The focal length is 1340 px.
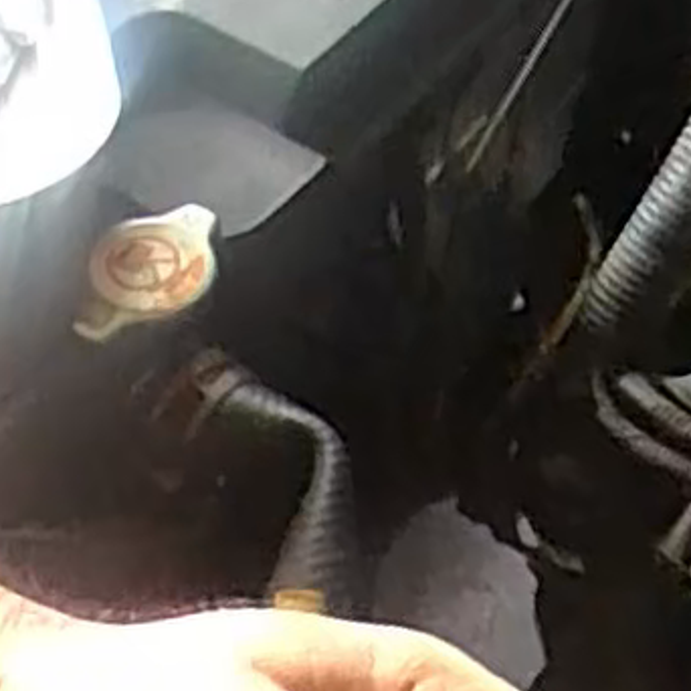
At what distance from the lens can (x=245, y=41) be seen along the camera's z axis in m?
0.500

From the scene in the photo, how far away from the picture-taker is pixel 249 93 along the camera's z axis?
0.499 m

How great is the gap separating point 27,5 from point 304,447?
21.0 centimetres

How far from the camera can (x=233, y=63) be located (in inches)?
19.68

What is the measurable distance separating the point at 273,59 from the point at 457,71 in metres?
0.079

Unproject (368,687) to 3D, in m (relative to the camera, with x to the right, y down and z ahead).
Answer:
(0.004, 0.059, 0.240)

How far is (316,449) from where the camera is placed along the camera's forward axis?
1.401 feet

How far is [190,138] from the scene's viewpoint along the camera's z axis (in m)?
0.489

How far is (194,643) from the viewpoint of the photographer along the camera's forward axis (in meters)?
0.242

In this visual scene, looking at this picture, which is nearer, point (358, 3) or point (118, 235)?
point (118, 235)

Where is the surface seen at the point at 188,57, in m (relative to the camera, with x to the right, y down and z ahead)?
(-0.060, -0.111, 0.504)

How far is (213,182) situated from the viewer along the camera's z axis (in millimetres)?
475

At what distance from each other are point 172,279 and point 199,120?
0.106 meters

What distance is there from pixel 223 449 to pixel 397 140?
16.5cm

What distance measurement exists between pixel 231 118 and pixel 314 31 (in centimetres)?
4.5

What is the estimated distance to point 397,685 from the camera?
0.242 metres

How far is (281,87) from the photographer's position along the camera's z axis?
1.617 feet

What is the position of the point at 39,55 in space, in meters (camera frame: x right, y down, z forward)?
(-0.116, -0.110, 0.494)

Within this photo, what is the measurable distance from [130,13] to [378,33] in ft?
0.319
